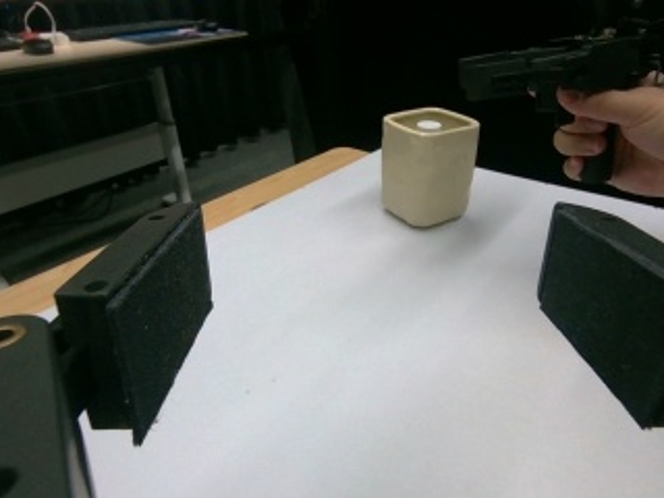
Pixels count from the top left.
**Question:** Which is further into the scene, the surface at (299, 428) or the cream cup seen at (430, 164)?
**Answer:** the cream cup seen at (430, 164)

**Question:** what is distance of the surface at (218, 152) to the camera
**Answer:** 271.9 cm

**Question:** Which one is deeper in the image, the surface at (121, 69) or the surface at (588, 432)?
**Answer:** the surface at (121, 69)

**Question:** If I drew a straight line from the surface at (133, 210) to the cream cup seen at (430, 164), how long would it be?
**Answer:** 195.5 cm

